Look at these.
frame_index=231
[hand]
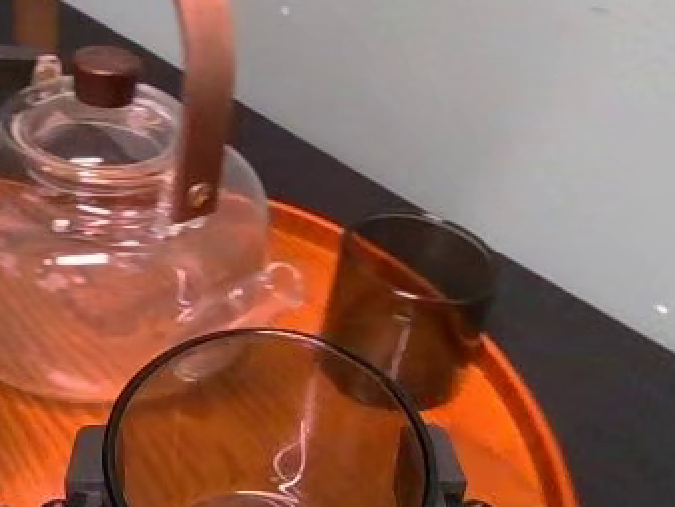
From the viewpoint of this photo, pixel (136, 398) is 173 millimetres away.
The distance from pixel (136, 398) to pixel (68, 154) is 136 millimetres.
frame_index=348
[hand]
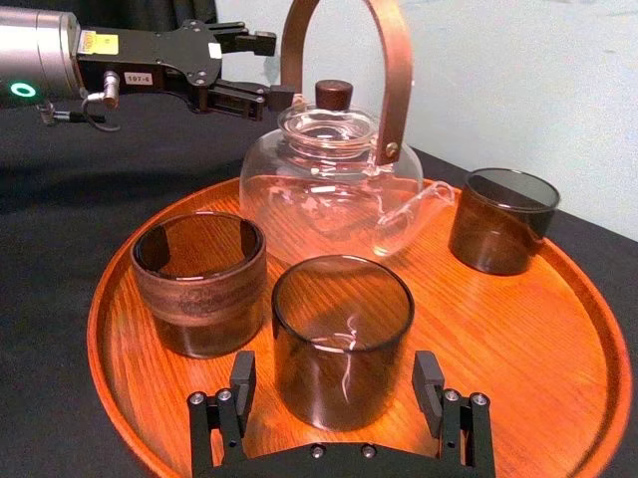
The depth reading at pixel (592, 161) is 374 millimetres.
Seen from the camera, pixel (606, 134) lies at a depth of 359 millimetres.
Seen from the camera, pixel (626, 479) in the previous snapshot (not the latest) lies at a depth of 341 millimetres.
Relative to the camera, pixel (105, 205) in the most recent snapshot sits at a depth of 377 millimetres.
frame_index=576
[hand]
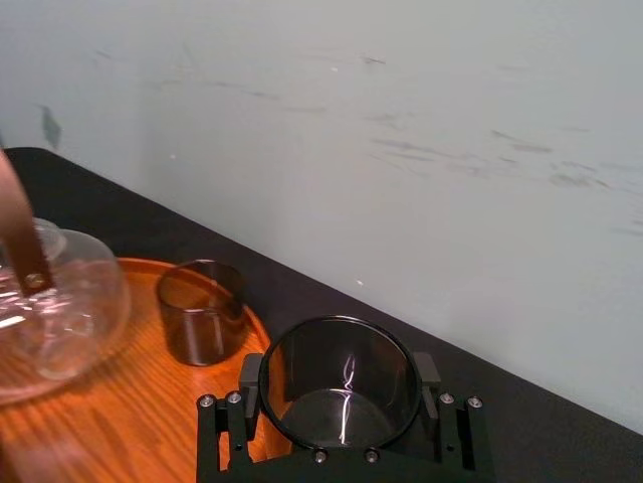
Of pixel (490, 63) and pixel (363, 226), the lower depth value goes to pixel (490, 63).
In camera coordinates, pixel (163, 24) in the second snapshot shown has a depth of 862 millimetres.
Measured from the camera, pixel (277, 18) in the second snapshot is 708 millimetres away.
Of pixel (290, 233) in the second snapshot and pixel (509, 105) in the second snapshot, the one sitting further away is pixel (509, 105) in the second snapshot.
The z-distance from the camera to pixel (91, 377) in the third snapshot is 300 millimetres.
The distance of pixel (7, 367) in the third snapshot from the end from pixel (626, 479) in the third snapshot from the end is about 251 millimetres.
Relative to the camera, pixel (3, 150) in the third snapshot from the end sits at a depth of 285 millimetres.
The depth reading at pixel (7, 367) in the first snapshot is 280 millimetres.
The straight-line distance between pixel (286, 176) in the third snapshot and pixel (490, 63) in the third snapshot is 221 millimetres.
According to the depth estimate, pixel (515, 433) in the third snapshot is 291 millimetres from the camera.
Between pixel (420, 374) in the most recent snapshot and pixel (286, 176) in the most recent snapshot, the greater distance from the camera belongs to pixel (286, 176) in the most recent snapshot.
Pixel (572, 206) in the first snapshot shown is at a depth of 453 millimetres.
